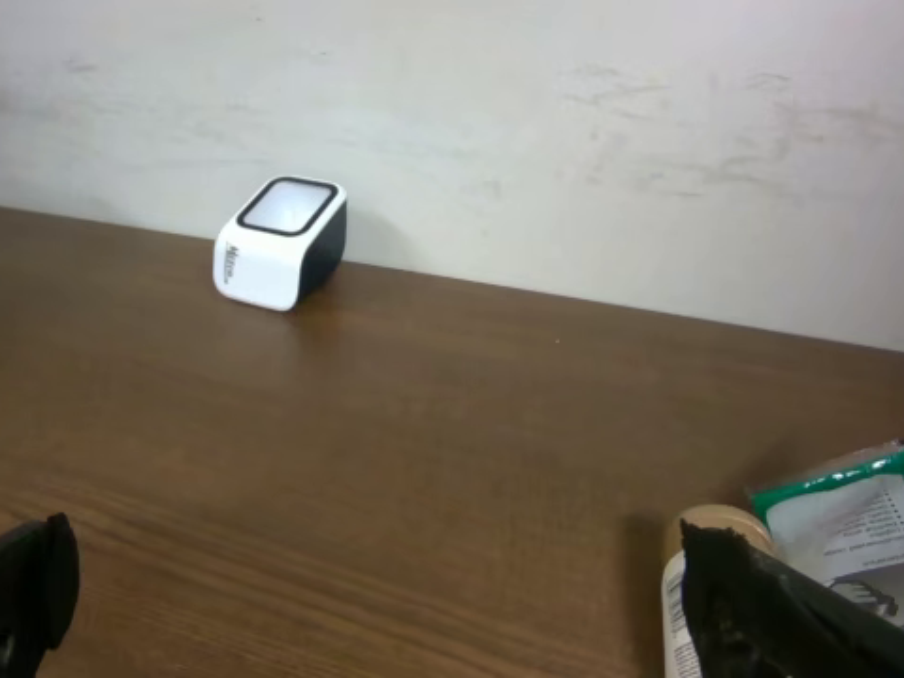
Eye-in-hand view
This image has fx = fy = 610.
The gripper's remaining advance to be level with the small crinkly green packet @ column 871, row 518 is 16 centimetres.
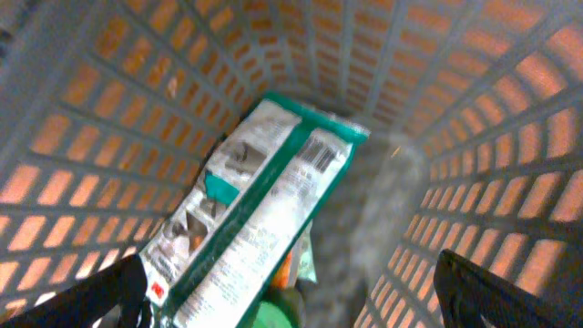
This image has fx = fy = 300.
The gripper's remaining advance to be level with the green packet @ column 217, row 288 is 13 centimetres.
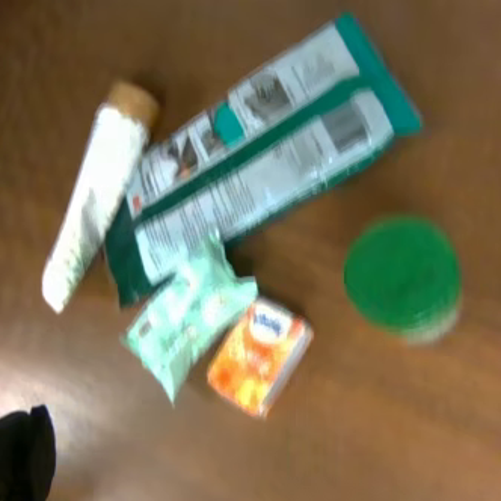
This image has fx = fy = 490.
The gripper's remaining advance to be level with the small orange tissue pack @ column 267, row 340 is 23 centimetres.
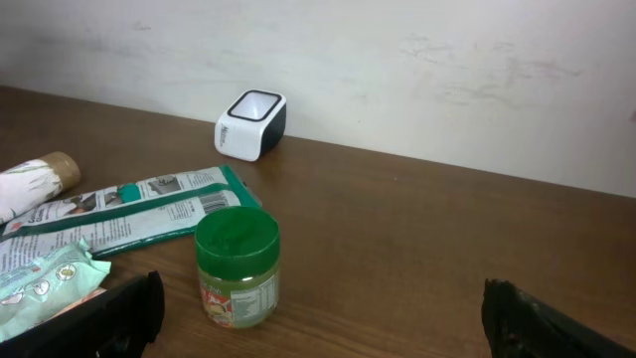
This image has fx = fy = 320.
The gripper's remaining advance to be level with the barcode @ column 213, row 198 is 29 centimetres.
